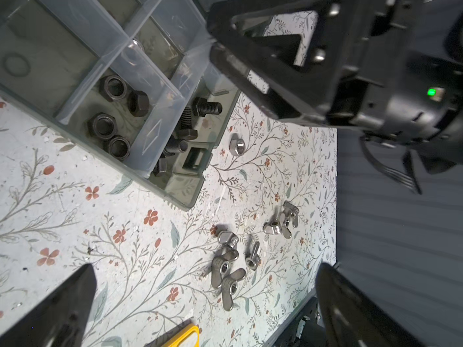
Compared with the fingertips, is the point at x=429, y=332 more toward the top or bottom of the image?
Bottom
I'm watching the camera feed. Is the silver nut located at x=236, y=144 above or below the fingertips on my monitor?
Above
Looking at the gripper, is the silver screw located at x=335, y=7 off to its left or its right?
Right
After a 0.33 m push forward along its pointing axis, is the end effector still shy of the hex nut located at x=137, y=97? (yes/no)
No
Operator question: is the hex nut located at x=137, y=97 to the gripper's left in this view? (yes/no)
Yes
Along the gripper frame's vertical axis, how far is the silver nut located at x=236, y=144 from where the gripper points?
Down 0.06 m
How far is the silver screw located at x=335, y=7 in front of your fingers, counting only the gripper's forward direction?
About 0.07 m
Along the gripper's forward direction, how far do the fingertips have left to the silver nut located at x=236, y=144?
About 0.24 m
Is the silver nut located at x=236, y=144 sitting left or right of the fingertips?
Right
